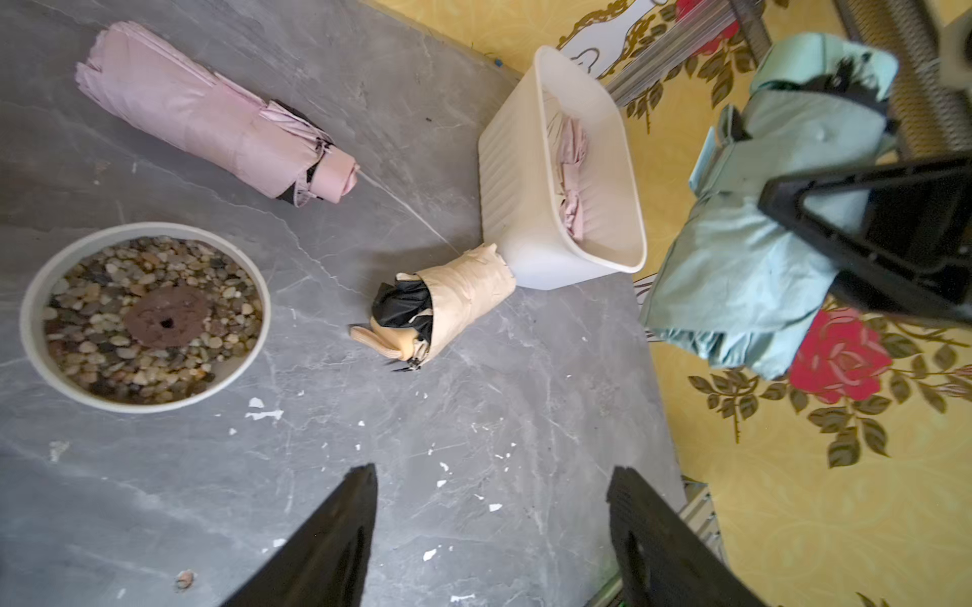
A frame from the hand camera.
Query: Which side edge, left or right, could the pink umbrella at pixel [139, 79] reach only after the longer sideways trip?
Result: right
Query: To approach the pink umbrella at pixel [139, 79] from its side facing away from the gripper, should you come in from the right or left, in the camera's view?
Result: left
